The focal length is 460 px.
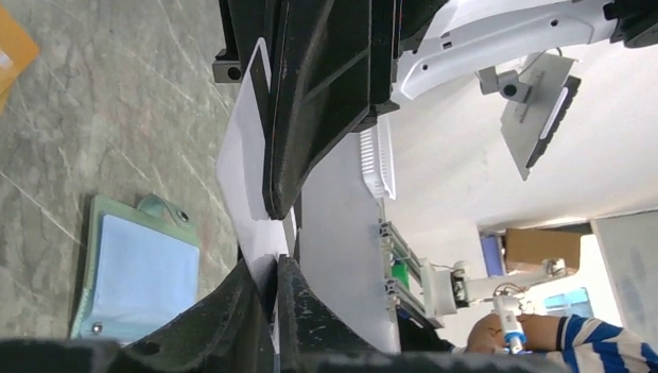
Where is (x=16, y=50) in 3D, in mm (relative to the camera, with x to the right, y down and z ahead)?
(-172, -75, 241)

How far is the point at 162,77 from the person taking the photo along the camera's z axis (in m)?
0.371

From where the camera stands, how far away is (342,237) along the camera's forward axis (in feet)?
2.328

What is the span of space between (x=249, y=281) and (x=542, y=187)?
7.135 ft

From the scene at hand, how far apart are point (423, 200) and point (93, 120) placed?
6.183 ft

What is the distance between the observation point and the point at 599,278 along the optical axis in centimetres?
249.1

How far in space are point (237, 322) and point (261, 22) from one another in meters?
0.090

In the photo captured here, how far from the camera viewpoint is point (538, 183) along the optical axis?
2018mm

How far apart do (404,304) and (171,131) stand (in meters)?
0.726

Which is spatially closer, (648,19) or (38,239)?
(38,239)

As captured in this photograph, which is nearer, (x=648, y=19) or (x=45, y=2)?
(x=45, y=2)

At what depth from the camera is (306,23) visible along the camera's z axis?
0.137m

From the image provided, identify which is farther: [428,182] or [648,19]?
[428,182]

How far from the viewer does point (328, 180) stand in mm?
712

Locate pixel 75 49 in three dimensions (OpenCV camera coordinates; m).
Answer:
(-0.165, -0.090, 0.289)

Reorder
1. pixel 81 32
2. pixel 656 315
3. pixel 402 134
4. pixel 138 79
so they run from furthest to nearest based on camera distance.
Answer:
pixel 656 315
pixel 402 134
pixel 138 79
pixel 81 32

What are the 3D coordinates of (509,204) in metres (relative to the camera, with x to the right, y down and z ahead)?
(0.845, 0.088, 2.229)

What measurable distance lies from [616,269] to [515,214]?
2.114 ft

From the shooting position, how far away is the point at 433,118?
1.458 metres

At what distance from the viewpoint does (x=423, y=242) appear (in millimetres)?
2655

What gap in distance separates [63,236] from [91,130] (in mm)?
76

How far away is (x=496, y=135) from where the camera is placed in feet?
5.222

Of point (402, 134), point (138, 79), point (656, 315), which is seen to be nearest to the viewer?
point (138, 79)
